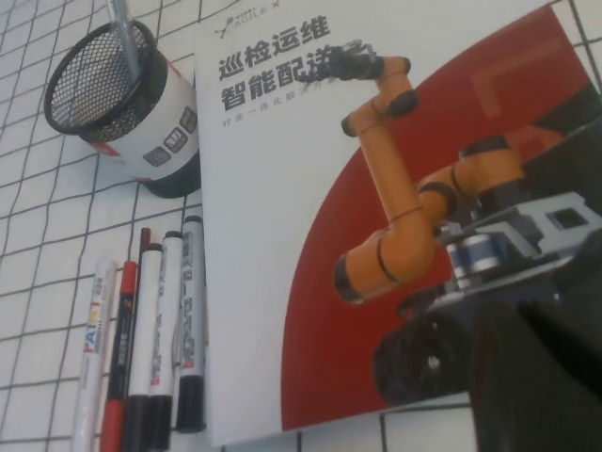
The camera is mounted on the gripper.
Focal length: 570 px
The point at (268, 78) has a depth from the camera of 35.7 centimetres.
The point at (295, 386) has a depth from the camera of 26.2 centimetres.
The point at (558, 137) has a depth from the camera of 25.9 centimetres.
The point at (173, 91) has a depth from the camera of 38.6 centimetres.
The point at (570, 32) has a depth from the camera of 34.8 centimetres.
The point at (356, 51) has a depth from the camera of 33.6 centimetres.
